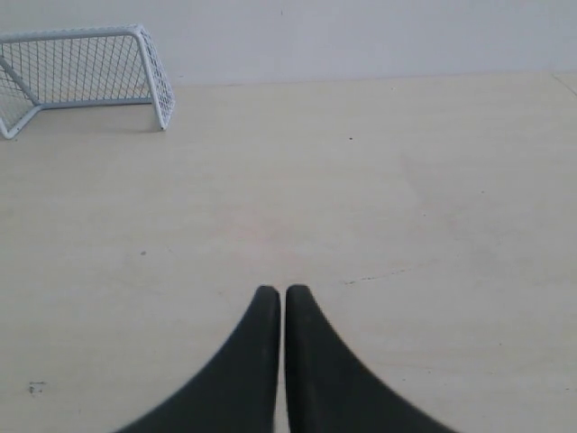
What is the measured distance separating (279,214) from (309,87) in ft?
0.989

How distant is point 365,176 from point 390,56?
263 millimetres

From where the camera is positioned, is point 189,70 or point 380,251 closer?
point 380,251

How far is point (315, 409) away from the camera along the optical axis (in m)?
0.064

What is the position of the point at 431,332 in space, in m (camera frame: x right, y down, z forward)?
(0.099, 0.092, 0.306)

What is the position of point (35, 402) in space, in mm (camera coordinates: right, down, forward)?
(-158, 128, 281)

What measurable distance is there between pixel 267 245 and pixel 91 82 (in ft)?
1.428

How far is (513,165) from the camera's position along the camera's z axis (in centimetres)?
46.2

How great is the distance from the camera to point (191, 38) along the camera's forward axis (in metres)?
0.636

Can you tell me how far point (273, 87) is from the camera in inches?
26.18

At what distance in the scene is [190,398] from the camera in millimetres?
67

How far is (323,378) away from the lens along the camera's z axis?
74 mm

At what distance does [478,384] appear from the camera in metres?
0.274

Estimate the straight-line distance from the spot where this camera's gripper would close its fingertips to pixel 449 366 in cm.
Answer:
20.8

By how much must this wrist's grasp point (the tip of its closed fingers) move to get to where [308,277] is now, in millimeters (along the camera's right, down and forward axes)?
(18, 31, 232)

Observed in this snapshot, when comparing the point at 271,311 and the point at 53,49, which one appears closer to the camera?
the point at 271,311

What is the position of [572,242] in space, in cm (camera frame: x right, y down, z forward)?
(23.5, 3.6, 36.8)

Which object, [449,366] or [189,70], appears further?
[189,70]

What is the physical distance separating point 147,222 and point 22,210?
0.441ft

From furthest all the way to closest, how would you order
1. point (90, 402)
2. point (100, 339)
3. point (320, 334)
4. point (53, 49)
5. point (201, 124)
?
point (53, 49), point (201, 124), point (100, 339), point (90, 402), point (320, 334)

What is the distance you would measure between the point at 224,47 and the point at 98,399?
0.499 m

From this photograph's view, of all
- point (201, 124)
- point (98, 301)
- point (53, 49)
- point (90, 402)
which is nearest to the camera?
point (90, 402)

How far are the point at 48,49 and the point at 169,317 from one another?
48.0 centimetres

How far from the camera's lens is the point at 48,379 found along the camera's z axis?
0.294 m

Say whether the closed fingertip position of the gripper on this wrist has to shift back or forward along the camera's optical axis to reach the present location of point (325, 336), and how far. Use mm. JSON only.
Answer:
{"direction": "back", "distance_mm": 31}

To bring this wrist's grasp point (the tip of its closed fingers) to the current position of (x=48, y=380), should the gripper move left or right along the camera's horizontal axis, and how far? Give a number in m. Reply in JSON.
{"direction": "left", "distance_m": 0.156}

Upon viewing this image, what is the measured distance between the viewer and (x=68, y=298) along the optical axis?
13.78 inches
